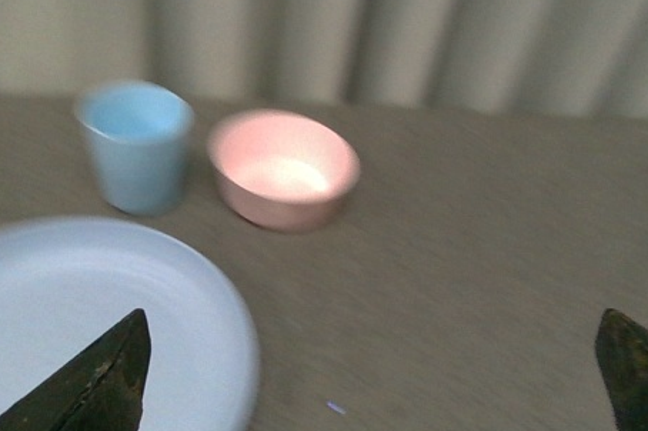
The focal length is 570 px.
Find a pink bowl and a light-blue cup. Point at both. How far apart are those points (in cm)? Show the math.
Pink bowl: at (287, 171), depth ≈ 52.6 cm
Light-blue cup: at (134, 122), depth ≈ 46.0 cm
Difference in the image plane ≈ 12.6 cm
Depth difference = 52.6 - 46.0 = 6.6 cm
Total distance = √(difference in the image plane² + depth difference²) = √(12.6² + 6.6²) = 14.2 cm
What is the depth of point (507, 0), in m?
0.619
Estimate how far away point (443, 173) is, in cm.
57.6
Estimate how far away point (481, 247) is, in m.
0.497
